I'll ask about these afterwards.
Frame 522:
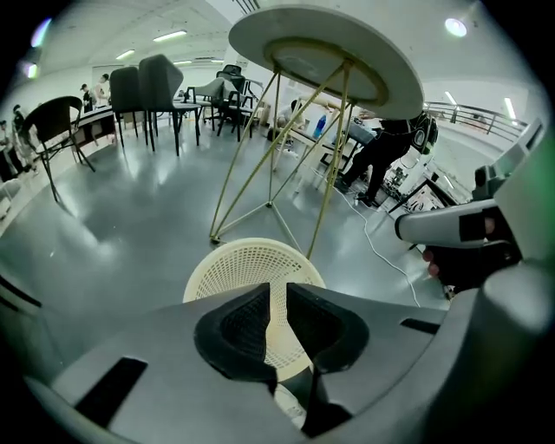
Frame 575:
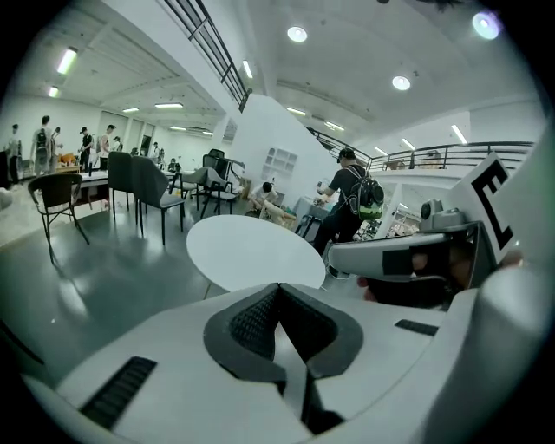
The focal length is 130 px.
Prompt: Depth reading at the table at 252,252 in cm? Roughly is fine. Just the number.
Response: 42

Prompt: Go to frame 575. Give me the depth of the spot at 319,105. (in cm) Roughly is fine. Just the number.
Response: 592

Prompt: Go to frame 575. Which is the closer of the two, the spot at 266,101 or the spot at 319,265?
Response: spot at 319,265

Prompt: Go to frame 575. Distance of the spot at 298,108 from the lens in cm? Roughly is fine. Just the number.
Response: 686

